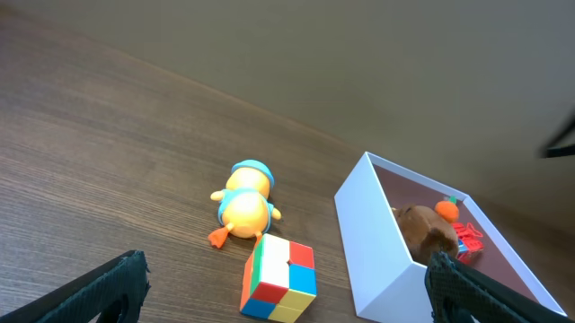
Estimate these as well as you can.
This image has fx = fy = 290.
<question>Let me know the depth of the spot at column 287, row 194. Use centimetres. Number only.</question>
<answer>41.0</answer>
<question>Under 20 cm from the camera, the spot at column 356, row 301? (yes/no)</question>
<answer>no</answer>
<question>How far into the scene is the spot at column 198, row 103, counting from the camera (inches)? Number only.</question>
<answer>20.0</answer>
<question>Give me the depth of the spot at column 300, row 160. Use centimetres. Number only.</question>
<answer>50.3</answer>
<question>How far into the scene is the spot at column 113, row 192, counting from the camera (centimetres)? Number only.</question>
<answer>28.8</answer>
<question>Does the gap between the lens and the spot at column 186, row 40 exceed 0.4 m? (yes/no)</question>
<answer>yes</answer>
